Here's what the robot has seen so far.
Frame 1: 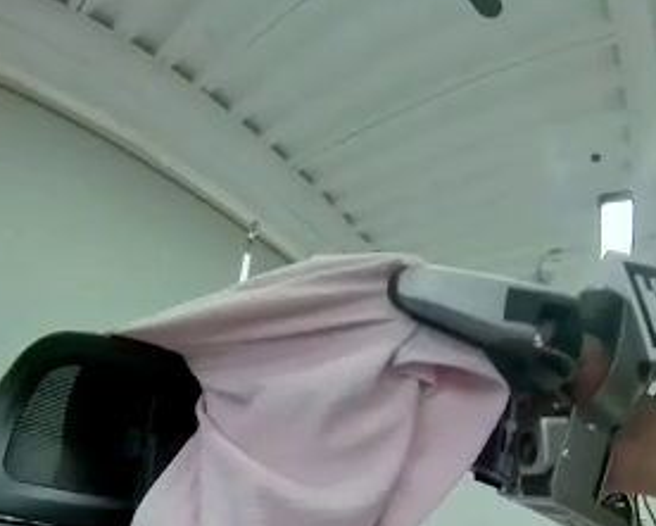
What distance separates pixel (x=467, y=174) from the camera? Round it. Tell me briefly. It's about 2.4 metres away.
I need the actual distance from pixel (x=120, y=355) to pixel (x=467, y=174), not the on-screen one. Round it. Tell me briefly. 2.5 metres
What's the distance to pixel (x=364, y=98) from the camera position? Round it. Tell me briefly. 2.0 metres or so.
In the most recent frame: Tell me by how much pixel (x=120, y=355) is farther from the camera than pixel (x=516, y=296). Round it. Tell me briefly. About 0.1 metres further away.
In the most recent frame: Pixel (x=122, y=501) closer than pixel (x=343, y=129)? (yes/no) Yes
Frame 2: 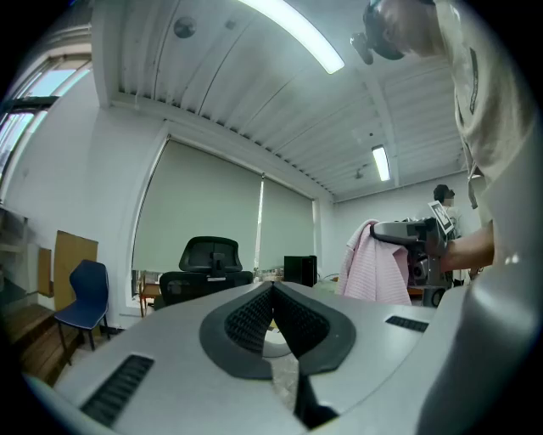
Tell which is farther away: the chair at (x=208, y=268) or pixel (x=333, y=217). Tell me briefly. Probably pixel (x=333, y=217).
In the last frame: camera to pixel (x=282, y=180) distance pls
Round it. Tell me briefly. 2.7 metres, roughly.
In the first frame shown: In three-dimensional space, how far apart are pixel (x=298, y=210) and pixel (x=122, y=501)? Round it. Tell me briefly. Estimated: 2.3 metres.
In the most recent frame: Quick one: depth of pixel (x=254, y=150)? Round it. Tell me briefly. 2.1 metres.
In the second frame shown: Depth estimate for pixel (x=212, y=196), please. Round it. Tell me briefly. I'd estimate 1.8 metres.
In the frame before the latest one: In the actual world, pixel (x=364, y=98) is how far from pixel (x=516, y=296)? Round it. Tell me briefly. roughly 2.1 metres
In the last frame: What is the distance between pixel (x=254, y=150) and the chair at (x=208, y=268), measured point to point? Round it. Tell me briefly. It's about 2.1 metres.
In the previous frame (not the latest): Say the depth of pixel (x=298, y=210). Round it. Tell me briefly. It's 2.5 metres away.
